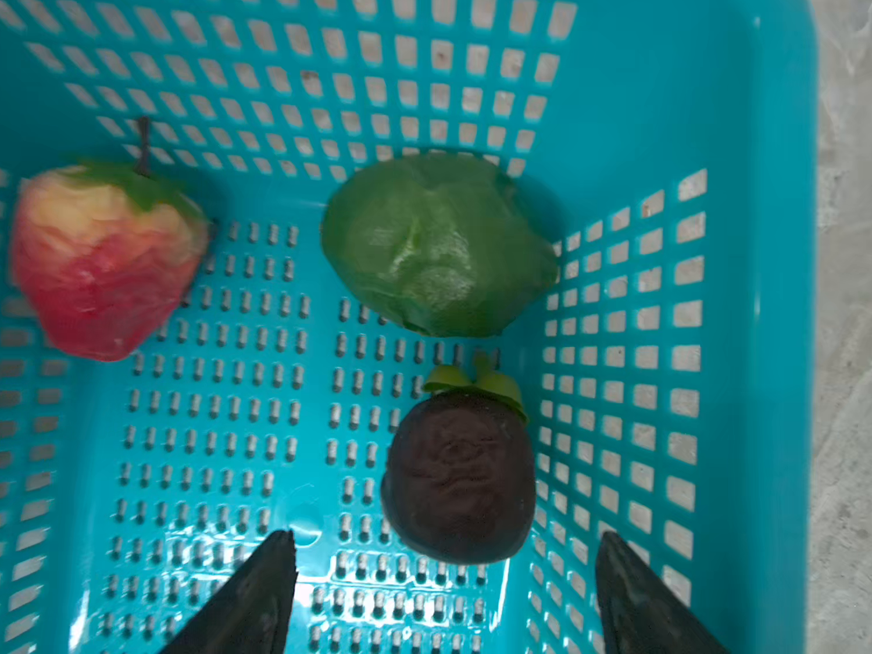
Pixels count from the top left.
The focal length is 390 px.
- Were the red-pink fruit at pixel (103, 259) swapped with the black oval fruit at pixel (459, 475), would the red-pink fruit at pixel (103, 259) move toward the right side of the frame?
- yes
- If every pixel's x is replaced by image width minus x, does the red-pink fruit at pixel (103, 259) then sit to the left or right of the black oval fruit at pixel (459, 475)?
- right
